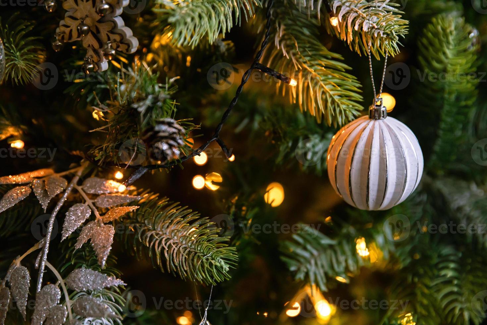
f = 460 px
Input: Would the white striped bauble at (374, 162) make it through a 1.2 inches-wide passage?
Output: No.
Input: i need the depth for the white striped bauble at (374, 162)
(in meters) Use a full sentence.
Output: Relative to the camera, the white striped bauble at (374, 162) sits at a depth of 0.306 meters.
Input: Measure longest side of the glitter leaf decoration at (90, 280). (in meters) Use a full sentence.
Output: In real life, the glitter leaf decoration at (90, 280) is about 0.036 meters long.
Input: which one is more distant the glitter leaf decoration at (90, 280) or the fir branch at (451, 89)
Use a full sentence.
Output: Ranking the glitter leaf decoration at (90, 280) and the fir branch at (451, 89) by depth, the farther comes out as the fir branch.
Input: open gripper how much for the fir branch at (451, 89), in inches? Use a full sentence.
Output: The breadth of the fir branch at (451, 89) is about 1.7 inches.
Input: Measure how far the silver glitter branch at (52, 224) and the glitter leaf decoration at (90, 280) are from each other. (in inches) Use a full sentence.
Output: In the real scene, the silver glitter branch at (52, 224) and the glitter leaf decoration at (90, 280) are separated by 1.9 inches, point to point.
